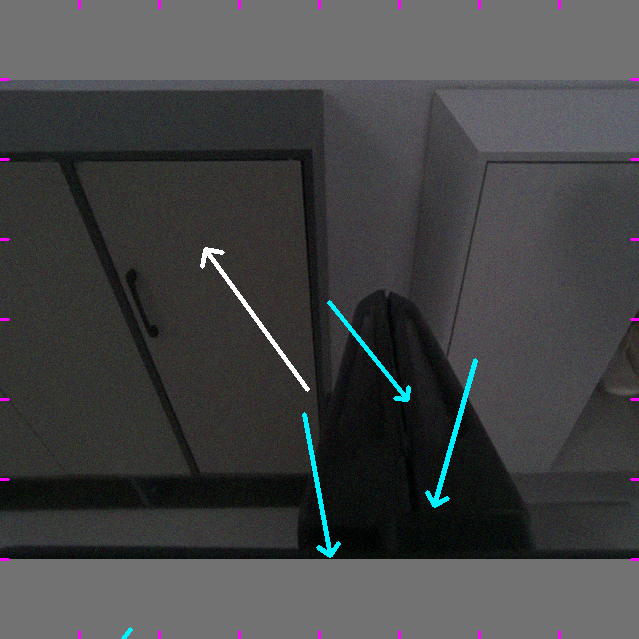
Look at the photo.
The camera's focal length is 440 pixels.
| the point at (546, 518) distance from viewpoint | 884 millimetres |
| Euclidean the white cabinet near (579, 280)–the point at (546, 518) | 624 millimetres |
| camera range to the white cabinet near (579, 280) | 504 millimetres |
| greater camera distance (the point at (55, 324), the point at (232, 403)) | The point at (232, 403) |
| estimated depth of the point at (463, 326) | 557 millimetres |
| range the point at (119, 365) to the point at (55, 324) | 95 millimetres |
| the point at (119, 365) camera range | 635 millimetres |
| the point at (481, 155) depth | 414 millimetres |
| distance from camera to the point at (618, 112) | 516 millimetres |
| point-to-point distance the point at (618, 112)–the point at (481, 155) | 254 millimetres |
